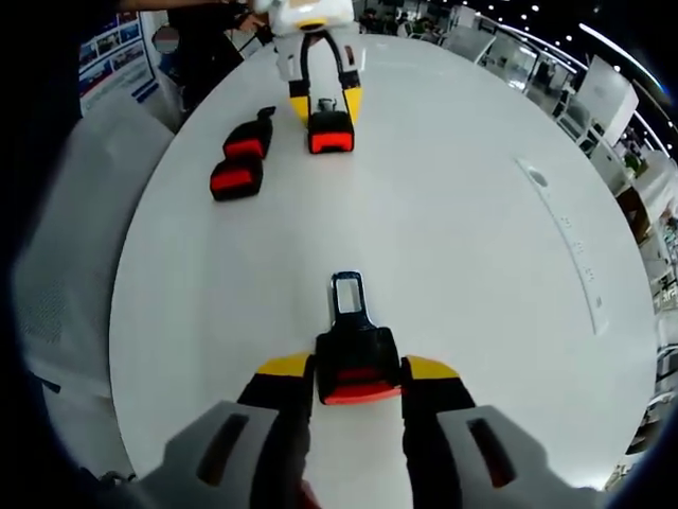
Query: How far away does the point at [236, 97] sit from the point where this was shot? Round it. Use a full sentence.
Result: From the viewpoint of this photo, the point at [236, 97] is 13 in away.
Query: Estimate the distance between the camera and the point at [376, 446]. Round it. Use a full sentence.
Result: As far as I can tell, the point at [376, 446] is 4 in from the camera.
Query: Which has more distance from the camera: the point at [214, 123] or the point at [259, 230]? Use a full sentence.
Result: For the point at [259, 230] versus the point at [214, 123], the deeper object is the point at [214, 123].
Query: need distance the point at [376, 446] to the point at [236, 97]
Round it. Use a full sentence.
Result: The direct distance between the point at [376, 446] and the point at [236, 97] works out to 23 in.
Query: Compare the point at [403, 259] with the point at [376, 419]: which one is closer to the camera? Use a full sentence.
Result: Comparing the point at [403, 259] and the point at [376, 419], the smaller distance from the camera belongs to the point at [376, 419].
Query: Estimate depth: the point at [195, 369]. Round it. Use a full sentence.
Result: The camera is separated from the point at [195, 369] by 5 in.
